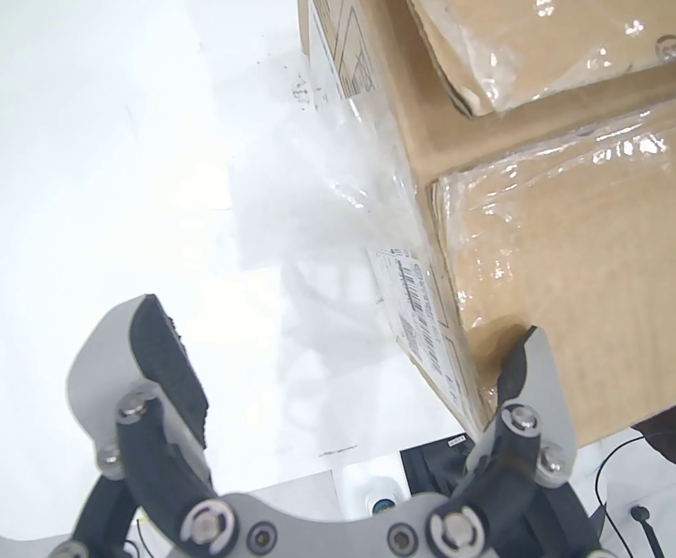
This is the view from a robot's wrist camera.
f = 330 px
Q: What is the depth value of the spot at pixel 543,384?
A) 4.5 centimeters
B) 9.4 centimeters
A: B
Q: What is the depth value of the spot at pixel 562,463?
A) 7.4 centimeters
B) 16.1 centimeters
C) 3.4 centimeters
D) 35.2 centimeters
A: A
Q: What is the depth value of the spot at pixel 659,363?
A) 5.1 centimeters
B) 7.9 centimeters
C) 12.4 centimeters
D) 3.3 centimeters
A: C
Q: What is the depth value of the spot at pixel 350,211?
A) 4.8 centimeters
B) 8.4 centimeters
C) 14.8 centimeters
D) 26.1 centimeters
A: D
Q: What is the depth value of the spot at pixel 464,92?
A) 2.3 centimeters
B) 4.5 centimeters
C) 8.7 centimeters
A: C
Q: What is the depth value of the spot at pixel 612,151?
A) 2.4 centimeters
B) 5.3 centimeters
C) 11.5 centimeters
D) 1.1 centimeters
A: C
